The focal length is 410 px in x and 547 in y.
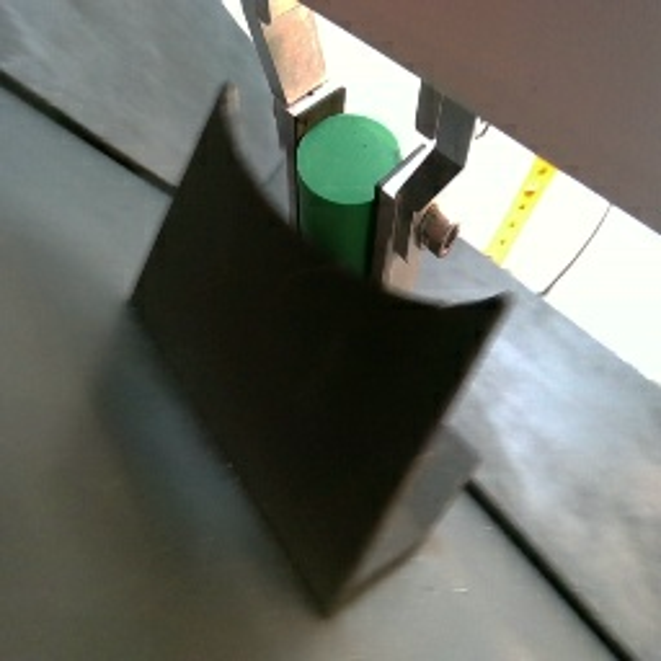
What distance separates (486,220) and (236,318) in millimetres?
498

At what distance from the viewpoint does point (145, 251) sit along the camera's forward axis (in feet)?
0.721

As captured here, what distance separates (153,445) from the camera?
0.356 feet

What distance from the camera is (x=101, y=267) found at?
6.67 inches

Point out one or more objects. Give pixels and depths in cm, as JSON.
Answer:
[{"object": "dark fixture", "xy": [311, 391], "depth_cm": 11.3}, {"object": "yellow strip", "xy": [530, 210], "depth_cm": 48.4}]

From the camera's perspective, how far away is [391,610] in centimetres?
12.4

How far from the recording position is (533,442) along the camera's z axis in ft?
1.032

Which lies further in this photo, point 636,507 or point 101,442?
point 636,507

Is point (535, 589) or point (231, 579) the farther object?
point (535, 589)

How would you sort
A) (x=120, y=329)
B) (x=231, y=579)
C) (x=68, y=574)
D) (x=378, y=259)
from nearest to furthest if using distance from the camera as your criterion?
(x=68, y=574) → (x=231, y=579) → (x=378, y=259) → (x=120, y=329)

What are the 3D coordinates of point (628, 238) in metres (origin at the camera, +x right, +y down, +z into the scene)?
(0.357, -0.083, 0.467)

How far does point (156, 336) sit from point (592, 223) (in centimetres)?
53.0

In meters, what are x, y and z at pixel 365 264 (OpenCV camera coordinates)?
(0.013, -0.016, 0.126)

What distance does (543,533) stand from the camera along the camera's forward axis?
0.908ft

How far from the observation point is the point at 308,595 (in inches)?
4.14

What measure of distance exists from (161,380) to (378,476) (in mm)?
77

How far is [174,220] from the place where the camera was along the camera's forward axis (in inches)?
6.05

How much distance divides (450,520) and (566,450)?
14.6cm
